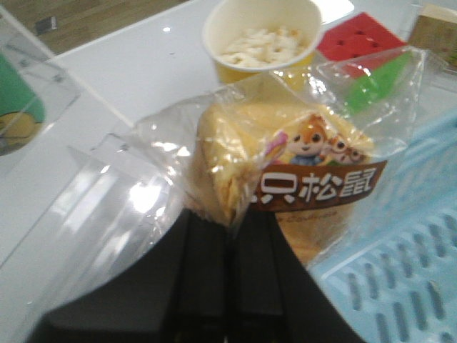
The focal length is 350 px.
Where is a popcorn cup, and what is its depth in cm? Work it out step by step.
Position in the image: (233, 17)
Endpoints: (203, 41), (318, 41)
Size in the image = 318 - 203 = 115 px
True size: about 11.5 cm
Distance from the camera = focal length * true size / size in the image = 350 * 11.5 / 115 = 35.0 cm
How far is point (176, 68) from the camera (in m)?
0.59
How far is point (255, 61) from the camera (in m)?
0.36
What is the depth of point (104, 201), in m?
0.48
